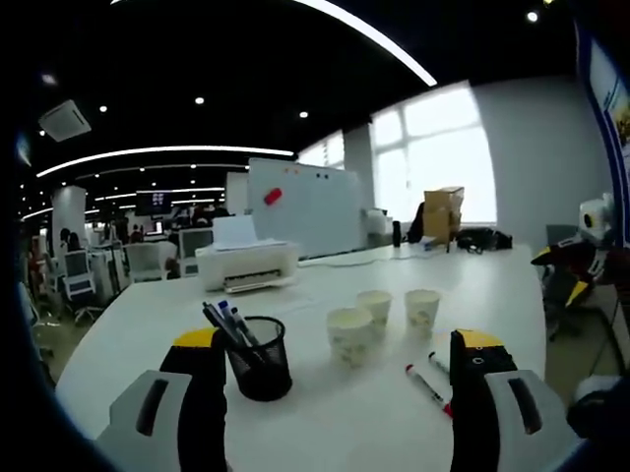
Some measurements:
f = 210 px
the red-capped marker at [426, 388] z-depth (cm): 20.5
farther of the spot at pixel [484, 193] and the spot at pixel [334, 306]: spot at pixel [484, 193]
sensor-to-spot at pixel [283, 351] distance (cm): 22.9
